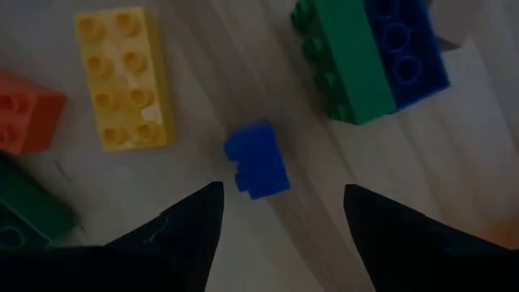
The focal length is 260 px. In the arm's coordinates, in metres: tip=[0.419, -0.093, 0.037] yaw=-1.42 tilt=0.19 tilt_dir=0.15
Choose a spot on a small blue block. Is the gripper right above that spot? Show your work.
Small blue block: pixel (258, 158)
Where the gripper would land: (284, 182)
Offset right in the picture ≈ -0.011 m
Offset up in the picture ≈ 0.012 m
Picture right, in the arm's axes = (cos(yaw), sin(yaw)) = (cos(-1.42), sin(-1.42)) = (0.150, -0.989)
Picture up, in the arm's axes = (-sin(yaw), cos(yaw)) = (0.989, 0.150)
Move = offset right × picture right + offset up × picture up = -0.011 × (0.150, -0.989) + 0.012 × (0.989, 0.150) = (0.010, 0.013) m
Goal = tip + move = (0.419, -0.093) + (0.010, 0.013) = (0.429, -0.080) m
Distance to move = √(0.010² + 0.013²) = 0.016 m
Lined up (within 0.02 m)? 0.016 < 0.02, so yes
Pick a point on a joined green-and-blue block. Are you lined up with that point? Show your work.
Joined green-and-blue block: pixel (369, 53)
Where the gripper would land: (284, 182)
Offset right in the picture ≈ 0.036 m
Offset up in the picture ≈ 0.058 m
Picture right, in the arm's axes = (cos(yaw), sin(yaw)) = (cos(-1.42), sin(-1.42)) = (0.150, -0.989)
Picture up, in the arm's axes = (-sin(yaw), cos(yaw)) = (0.989, 0.150)
Move = offset right × picture right + offset up × picture up = 0.036 × (0.150, -0.989) + 0.058 × (0.989, 0.150) = (0.063, -0.027) m
Goal = tip + move = (0.419, -0.093) + (0.063, -0.027) = (0.482, -0.120) m
Distance to move = √(0.063² + (-0.027)²) = 0.069 m
Lined up (within 0.02 m)? 0.069 ≥ 0.02, so no
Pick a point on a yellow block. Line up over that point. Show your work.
Yellow block: pixel (126, 77)
Where the gripper would land: (284, 182)
Offset right in the picture ≈ -0.074 m
Offset up in the picture ≈ 0.049 m
Picture right, in the arm's axes = (cos(yaw), sin(yaw)) = (cos(-1.42), sin(-1.42)) = (0.150, -0.989)
Picture up, in the arm's axes = (-sin(yaw), cos(yaw)) = (0.989, 0.150)
Move = offset right × picture right + offset up × picture up = -0.074 × (0.150, -0.989) + 0.049 × (0.989, 0.150) = (0.037, 0.081) m
Goal = tip + move = (0.419, -0.093) + (0.037, 0.081) = (0.456, -0.012) m
Distance to move = √(0.037² + 0.081²) = 0.089 m
Already lined up (within 0.02 m)? 0.089 ≥ 0.02, so no
